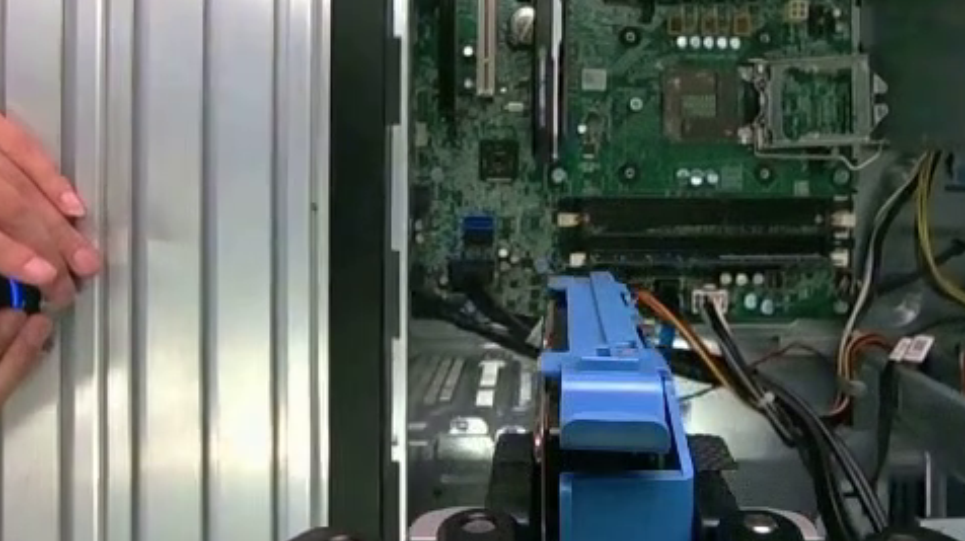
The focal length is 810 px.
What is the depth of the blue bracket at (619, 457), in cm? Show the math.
Actual span ~ 2.1 cm
Endpoints: (557, 462), (689, 452)
Apparent span = sqrt((689 - 557)**2 + (462 - 452)**2) = 132 px
Depth = focal length * actual span / apparent span = 810 * 2.1 / 132 = 12.9 cm
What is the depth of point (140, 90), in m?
0.458
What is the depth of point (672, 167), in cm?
44.3
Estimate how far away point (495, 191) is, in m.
0.441
